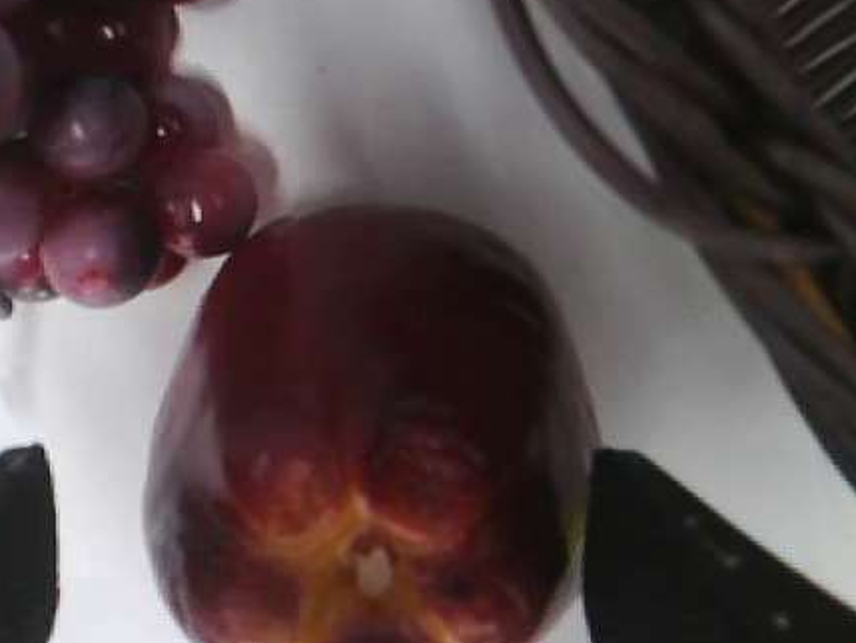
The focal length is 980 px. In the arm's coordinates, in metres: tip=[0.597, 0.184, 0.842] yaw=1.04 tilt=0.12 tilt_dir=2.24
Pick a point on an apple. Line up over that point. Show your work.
Apple: pixel (370, 458)
Spot straight below the gripper: (323, 526)
Offset right in the image ≈ 0.004 m
Offset up in the image ≈ 0.013 m
Image right, in the arm's axes = (cos(yaw), sin(yaw)) = (cos(1.04), sin(1.04)) = (0.506, 0.862)
Image up, in the arm's axes = (-sin(yaw), cos(yaw)) = (-0.862, 0.506)
Move = offset right * image right + offset up * image up = 0.004 * (0.506, 0.862) + 0.013 * (-0.862, 0.506) = (-0.009, 0.010) m
Target = tip + move = (0.597, 0.184) + (-0.009, 0.010) = (0.588, 0.194) m
Length of the move = sqrt((-0.009)^2 + 0.010^2) = 0.013 m
Lined up before moving (within 0.02 m)? 0.013 < 0.02, so yes
